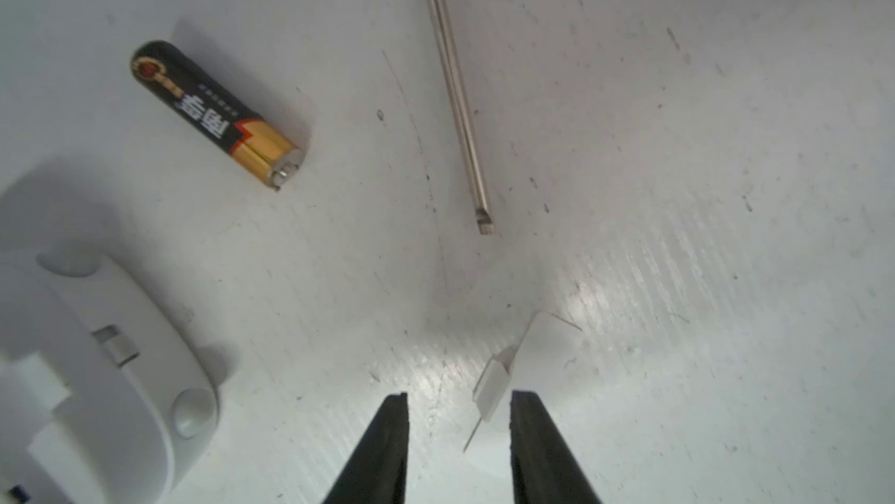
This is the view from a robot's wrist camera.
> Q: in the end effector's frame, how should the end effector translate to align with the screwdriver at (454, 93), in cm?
Right: 0.4 centimeters / up: 6.9 centimeters
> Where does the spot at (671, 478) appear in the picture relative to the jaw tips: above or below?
Below
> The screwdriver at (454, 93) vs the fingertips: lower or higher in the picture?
Higher
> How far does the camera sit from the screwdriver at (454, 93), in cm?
Around 10.1 centimeters
